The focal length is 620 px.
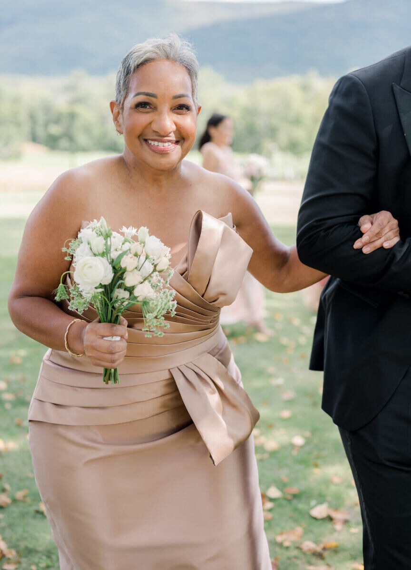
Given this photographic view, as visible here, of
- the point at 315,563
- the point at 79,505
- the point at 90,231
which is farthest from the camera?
the point at 315,563

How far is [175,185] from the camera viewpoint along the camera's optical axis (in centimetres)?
278

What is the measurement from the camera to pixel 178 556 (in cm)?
259

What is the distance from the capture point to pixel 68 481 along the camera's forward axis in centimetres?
253

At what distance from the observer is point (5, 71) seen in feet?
98.4

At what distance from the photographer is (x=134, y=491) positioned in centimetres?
256

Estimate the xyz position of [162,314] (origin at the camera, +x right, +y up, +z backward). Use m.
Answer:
(-0.16, -0.11, -2.24)

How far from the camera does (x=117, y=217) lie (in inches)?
104

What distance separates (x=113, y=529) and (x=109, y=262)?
3.82ft

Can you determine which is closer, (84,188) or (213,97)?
(84,188)

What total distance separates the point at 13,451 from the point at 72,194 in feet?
11.5

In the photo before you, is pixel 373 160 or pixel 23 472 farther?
pixel 23 472

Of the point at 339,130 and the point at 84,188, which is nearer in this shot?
the point at 339,130

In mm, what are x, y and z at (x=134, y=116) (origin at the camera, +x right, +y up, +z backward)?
(-286, 681, -2506)

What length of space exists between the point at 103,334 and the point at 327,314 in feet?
3.09

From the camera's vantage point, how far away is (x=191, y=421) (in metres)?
2.71

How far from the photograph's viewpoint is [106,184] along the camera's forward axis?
2662 mm

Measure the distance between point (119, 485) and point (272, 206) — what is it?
70.1 feet

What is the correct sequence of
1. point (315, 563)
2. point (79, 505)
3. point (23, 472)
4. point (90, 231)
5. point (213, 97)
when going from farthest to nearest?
1. point (213, 97)
2. point (23, 472)
3. point (315, 563)
4. point (79, 505)
5. point (90, 231)

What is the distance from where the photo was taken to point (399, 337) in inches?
88.0

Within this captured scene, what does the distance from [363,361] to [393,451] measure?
333mm

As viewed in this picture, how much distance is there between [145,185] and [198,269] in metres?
0.48

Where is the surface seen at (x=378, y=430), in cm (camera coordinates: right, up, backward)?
(63, -53, -224)
